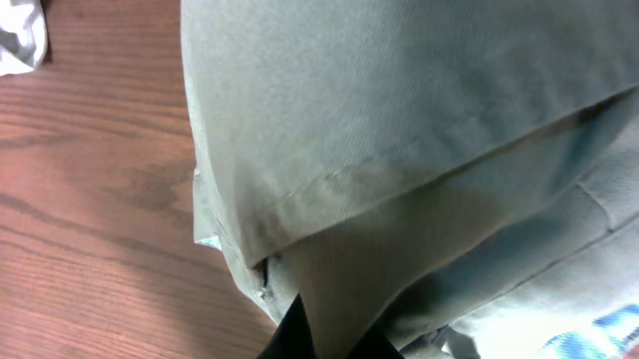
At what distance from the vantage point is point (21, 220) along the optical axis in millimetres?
254

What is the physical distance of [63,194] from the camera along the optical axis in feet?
0.77

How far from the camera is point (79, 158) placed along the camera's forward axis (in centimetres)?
22.4

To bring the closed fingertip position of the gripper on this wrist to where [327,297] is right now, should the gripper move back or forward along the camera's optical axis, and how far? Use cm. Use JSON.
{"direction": "back", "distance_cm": 1.7}

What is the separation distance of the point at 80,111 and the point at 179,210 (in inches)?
3.92

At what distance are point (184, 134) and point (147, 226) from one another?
2.80 inches

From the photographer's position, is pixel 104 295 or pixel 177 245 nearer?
pixel 177 245

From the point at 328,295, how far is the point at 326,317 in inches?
0.40

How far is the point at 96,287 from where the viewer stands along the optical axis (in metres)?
0.24

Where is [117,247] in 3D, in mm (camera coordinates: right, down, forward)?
(-145, 48, 227)

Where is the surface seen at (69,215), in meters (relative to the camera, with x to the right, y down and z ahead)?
(-0.186, 0.027, 0.236)

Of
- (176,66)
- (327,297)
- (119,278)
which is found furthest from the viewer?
(119,278)

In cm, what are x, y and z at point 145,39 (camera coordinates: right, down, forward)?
(-10.6, -8.4, 19.2)

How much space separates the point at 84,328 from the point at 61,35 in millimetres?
217

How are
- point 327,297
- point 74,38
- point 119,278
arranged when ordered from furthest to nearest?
1. point 119,278
2. point 74,38
3. point 327,297

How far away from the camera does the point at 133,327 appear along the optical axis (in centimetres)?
23.5

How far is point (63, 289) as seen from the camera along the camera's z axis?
25.3cm

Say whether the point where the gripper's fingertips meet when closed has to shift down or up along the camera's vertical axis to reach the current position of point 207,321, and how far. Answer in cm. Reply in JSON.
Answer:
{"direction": "down", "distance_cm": 6.0}

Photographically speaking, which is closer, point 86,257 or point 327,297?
point 327,297

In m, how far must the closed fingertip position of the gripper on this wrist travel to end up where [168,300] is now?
0.17

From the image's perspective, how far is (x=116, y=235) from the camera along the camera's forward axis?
8.88 inches

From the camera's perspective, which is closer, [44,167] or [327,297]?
[327,297]

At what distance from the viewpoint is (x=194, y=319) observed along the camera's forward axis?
0.22m

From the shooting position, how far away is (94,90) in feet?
0.69

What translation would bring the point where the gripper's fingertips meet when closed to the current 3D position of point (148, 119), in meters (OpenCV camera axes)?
(-0.107, -0.071, 0.105)

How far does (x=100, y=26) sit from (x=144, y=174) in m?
0.10

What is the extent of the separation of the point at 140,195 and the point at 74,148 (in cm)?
6.4
